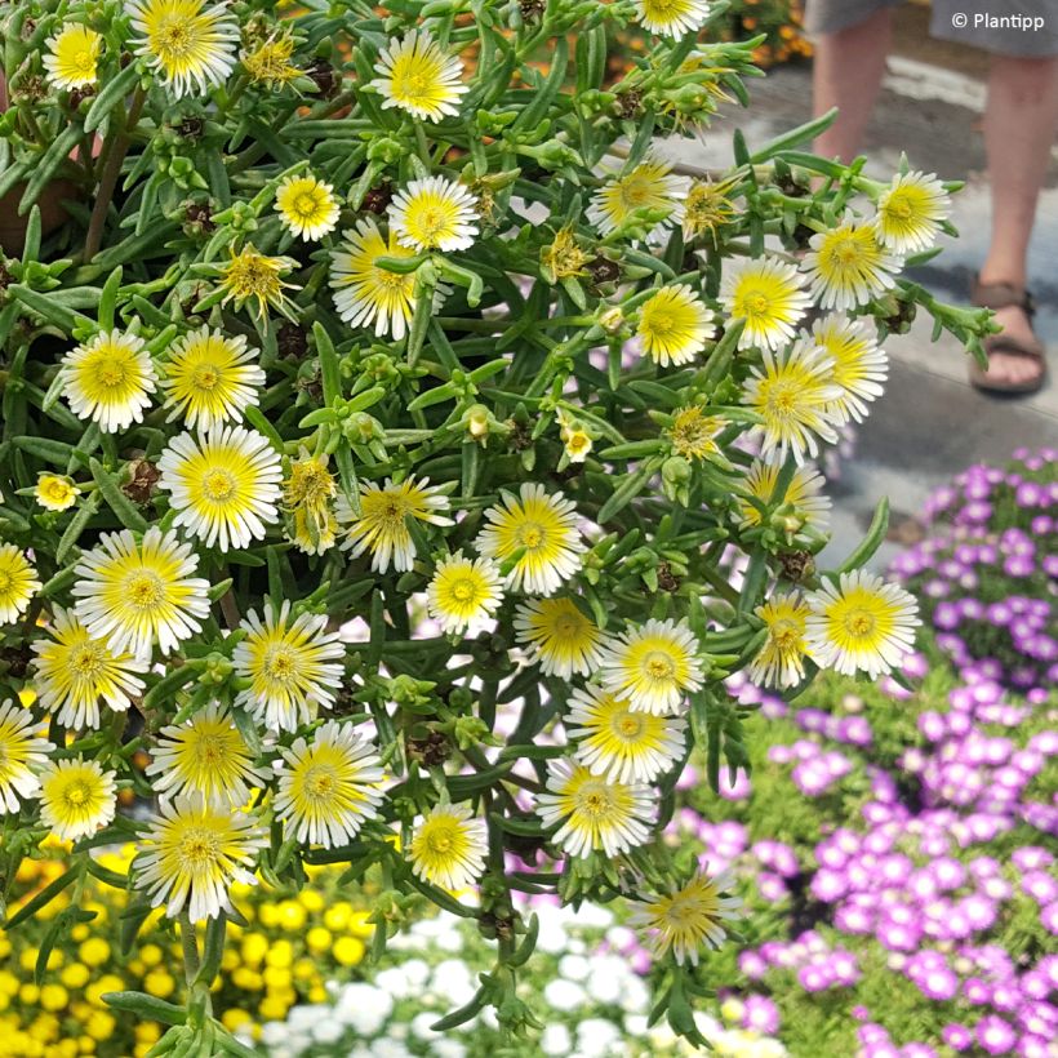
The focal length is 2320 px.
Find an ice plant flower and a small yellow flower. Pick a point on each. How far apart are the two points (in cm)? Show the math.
Ice plant flower: at (141, 592), depth ≈ 73.1 cm
Small yellow flower: at (257, 281), depth ≈ 74.3 cm
Gap across the image ≈ 10.5 cm
Depth gap = 74.3 − 73.1 = 1.2 cm
Distance = √(gap across the image² + depth gap²) = √(10.5² + 1.2²) = 10.6 cm
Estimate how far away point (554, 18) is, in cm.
74.5
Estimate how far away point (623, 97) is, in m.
0.761
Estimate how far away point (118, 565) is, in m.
0.733
